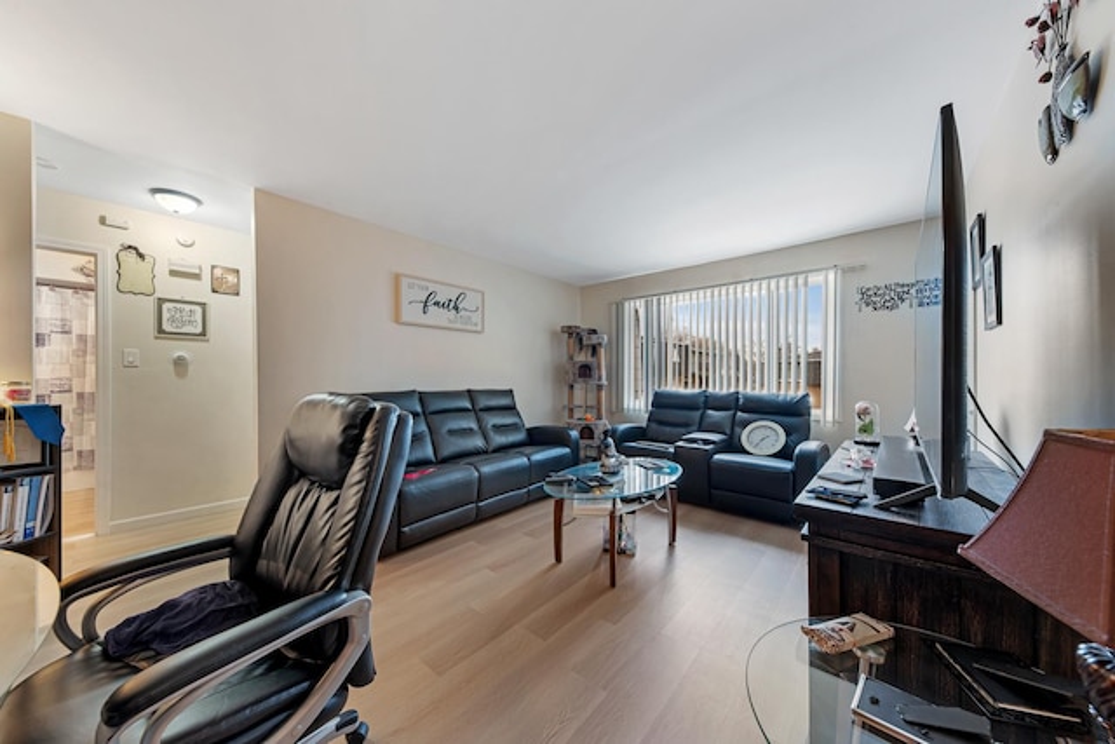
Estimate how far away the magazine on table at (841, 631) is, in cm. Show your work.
Edges: (809, 642), (889, 624)
True span ~ 19.6 cm
Span in the image = sqrt((889 - 809)**2 + (642 - 624)**2) = 82 px
Focal length ~ 400 px
Depth = focal length * true span / span in the image = 400 * 19.6 / 82 = 95.6 cm
